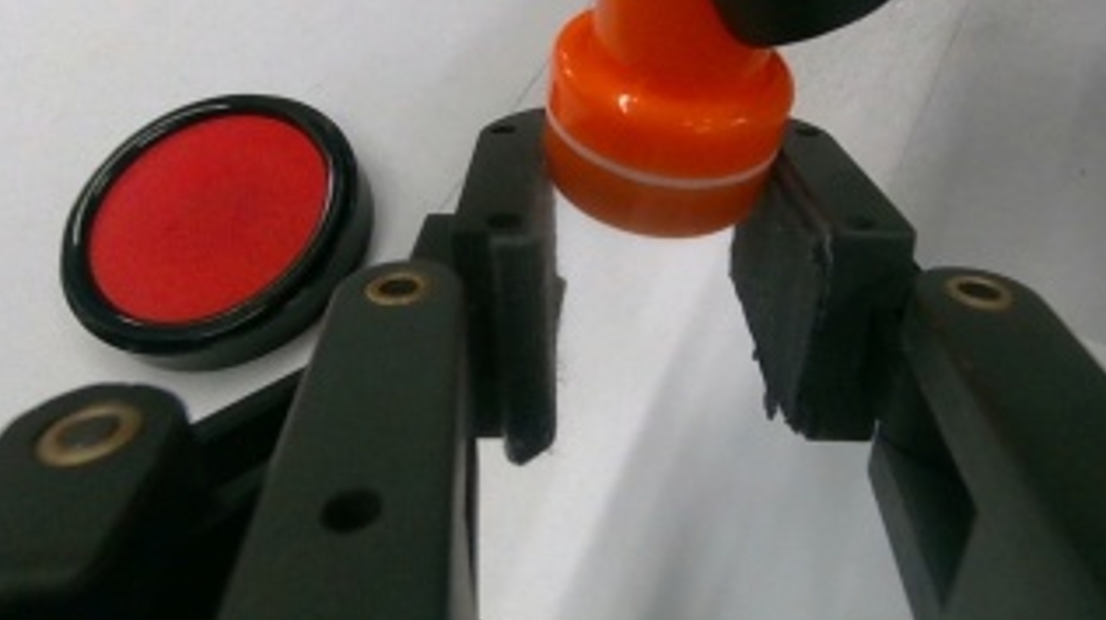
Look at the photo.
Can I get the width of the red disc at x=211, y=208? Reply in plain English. Somewhere near 55 millimetres.
